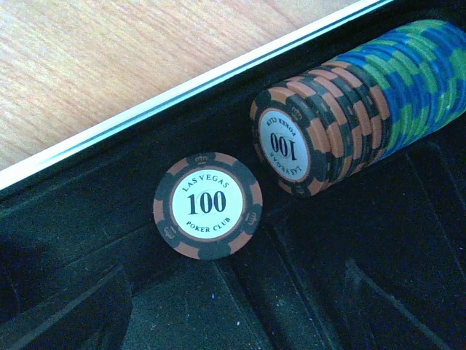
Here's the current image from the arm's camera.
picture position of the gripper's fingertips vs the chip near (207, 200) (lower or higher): Lower
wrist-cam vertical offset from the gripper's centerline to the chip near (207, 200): Up 1.9 cm
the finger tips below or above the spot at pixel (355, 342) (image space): Above
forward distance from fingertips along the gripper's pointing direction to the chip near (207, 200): 1.6 cm
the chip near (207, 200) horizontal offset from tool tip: Left 1.0 cm
